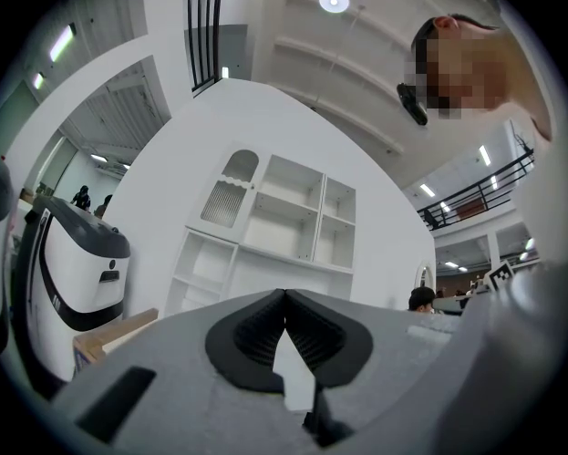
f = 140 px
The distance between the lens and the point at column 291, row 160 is 35 inches.
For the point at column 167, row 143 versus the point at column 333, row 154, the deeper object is the point at column 333, row 154.
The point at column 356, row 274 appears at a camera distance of 42 inches.
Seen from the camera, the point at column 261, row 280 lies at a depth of 34 inches.
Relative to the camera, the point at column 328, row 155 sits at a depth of 53 inches.
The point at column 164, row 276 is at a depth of 28 inches.
